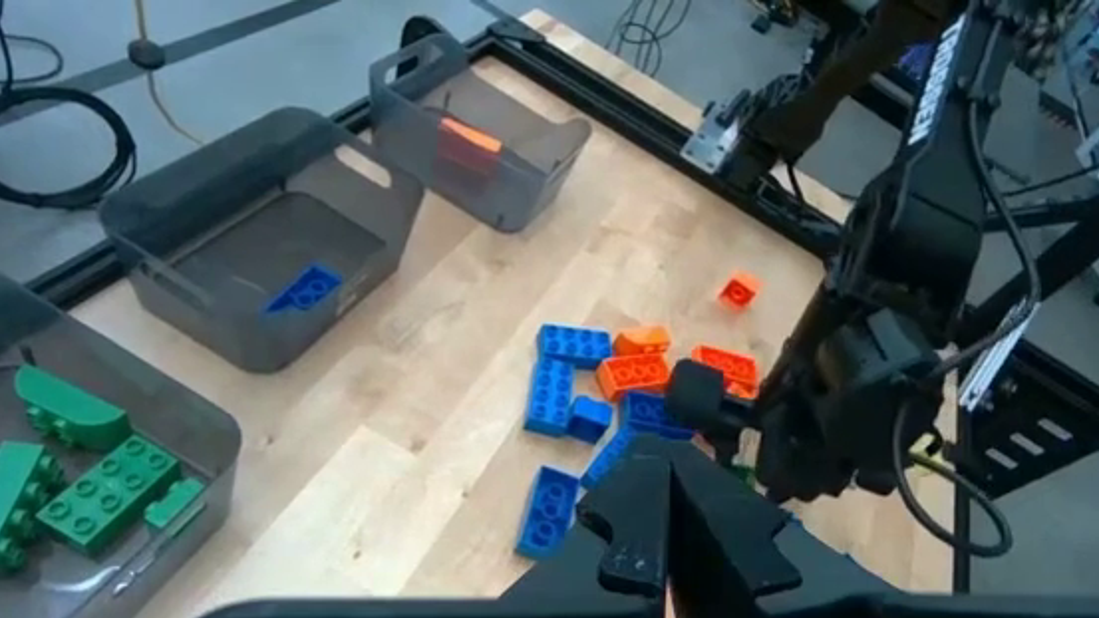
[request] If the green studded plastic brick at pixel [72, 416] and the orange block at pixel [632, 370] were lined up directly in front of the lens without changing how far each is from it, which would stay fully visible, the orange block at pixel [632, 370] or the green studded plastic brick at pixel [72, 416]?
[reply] The green studded plastic brick.
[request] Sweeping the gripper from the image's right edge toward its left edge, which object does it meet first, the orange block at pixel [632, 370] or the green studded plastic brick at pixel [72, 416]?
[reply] The orange block.
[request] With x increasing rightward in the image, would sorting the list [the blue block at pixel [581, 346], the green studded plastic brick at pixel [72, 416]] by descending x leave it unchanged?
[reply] Yes.
